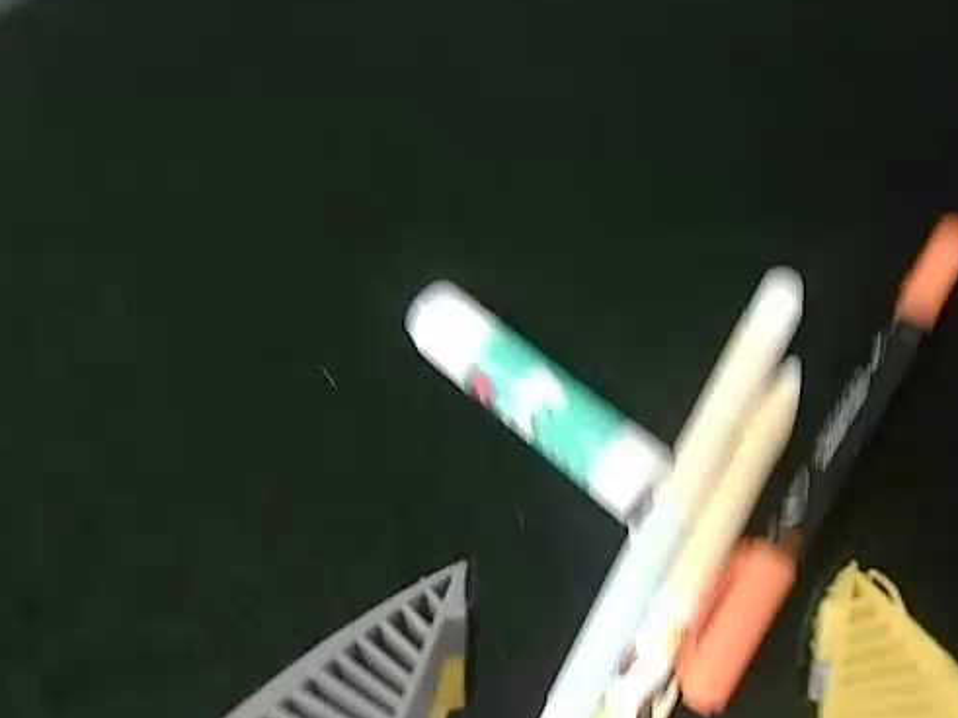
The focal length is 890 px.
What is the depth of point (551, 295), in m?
0.259
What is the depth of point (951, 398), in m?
0.226
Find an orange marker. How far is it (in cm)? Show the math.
Position in the image: (744, 603)
Edge pixels: (687, 704), (955, 215)
Size in pixels = sqrt((955 - 687)^2 + (704 - 215)^2) = 558 px
True size: about 14.8 cm
Depth = focal length * true size / size in pixels = 890 * 14.8 / 558 = 23.6 cm
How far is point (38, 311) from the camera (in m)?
0.294
